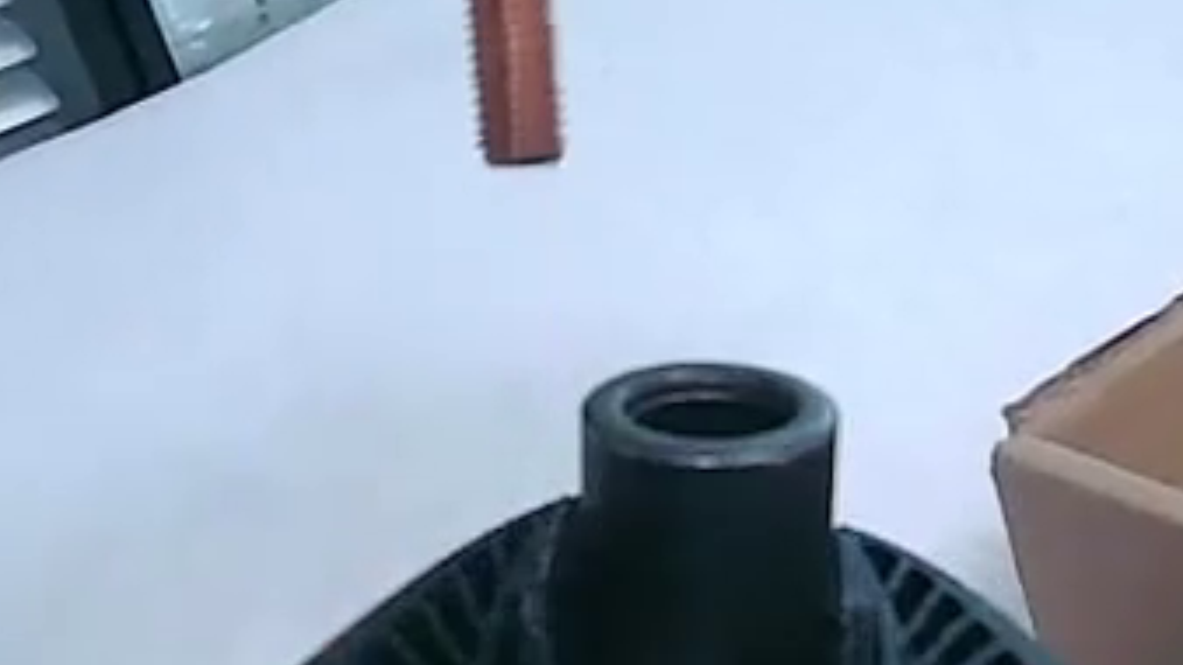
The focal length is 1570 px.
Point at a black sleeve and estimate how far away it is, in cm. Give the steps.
Pixel: (705, 481)
Endpoints: (565, 624), (838, 624)
Apparent size = 838 - 565 = 273 px
Actual size ≈ 2.0 cm
Depth = focal length · actual size / apparent size = 1570 · 2.0 / 273 = 11.5 cm
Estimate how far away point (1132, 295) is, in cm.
29.3
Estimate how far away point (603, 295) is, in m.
0.344
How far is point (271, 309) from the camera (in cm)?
37.9
